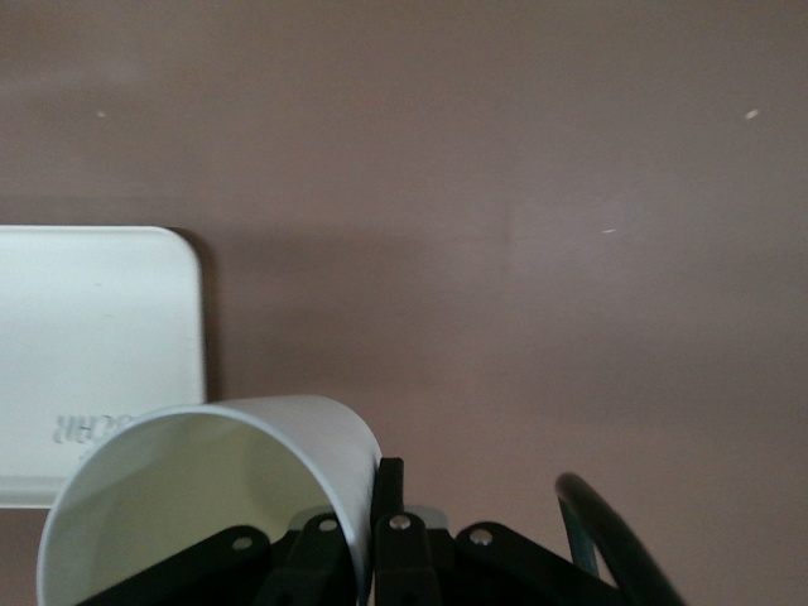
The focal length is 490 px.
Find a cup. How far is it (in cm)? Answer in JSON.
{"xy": [190, 472], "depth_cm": 16.9}
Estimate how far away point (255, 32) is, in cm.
34.3
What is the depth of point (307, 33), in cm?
34.3
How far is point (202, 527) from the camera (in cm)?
17.3
